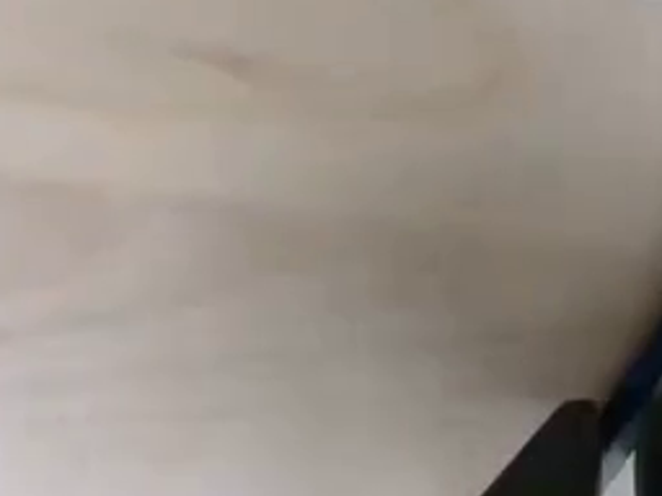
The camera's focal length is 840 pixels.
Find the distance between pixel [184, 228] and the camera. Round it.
Close to 9 centimetres.

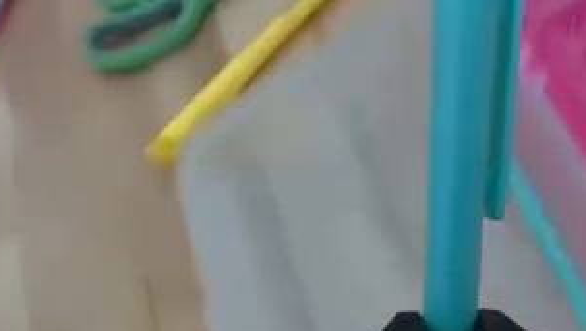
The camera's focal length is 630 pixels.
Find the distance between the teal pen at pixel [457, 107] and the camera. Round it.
Close to 9 centimetres.

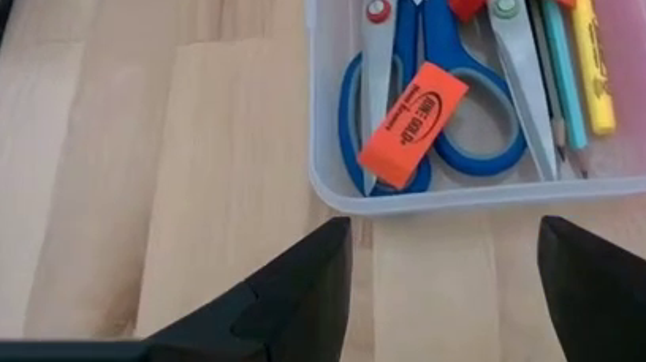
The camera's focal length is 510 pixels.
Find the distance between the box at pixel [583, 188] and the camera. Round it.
Close to 16 centimetres.

